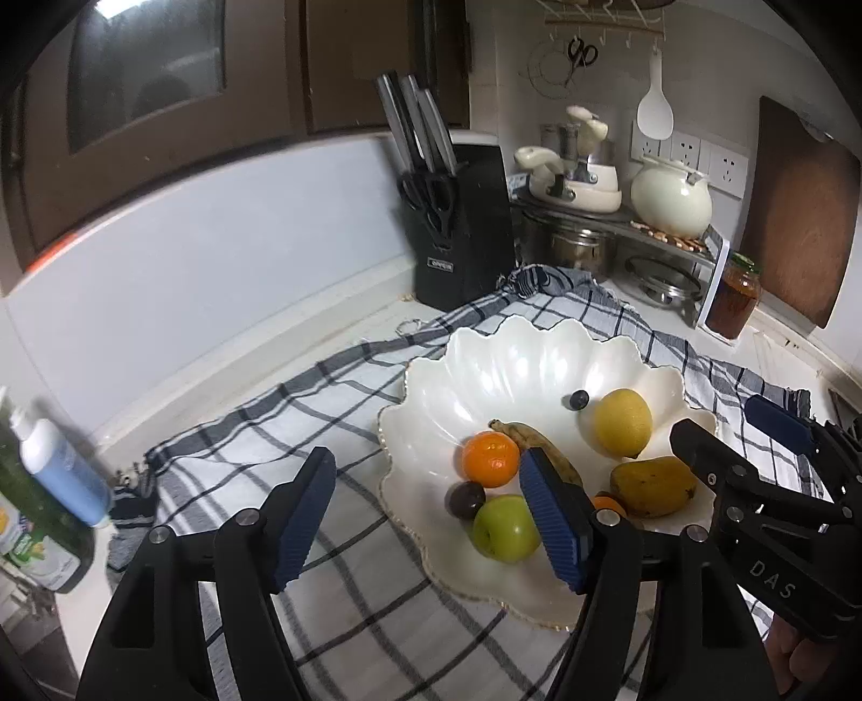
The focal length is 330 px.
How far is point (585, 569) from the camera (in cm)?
6.1
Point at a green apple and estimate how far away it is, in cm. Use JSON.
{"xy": [505, 529], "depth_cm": 18.5}
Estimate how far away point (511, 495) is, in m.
0.20
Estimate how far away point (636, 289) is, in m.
0.54
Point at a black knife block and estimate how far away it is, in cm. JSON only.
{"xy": [464, 227], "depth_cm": 38.9}
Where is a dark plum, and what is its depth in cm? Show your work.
Pixel: (466, 499)
Endpoints: (452, 516), (476, 482)
Size in the image = sqrt((476 - 452)^2 + (516 - 482)^2) = 42 px
Real size: about 3.0 cm
Distance from the camera = focal length * real size / size in the image = 330 * 3.0 / 42 = 23.6 cm
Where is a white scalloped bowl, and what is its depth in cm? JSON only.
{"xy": [539, 362], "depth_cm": 32.5}
